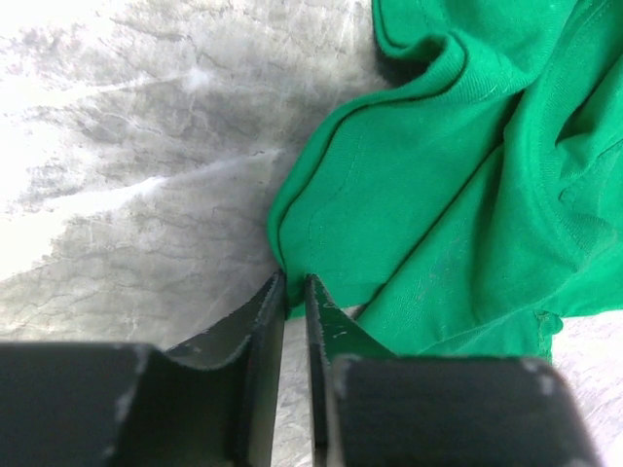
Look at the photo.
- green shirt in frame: True.
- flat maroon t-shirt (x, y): Not in frame.
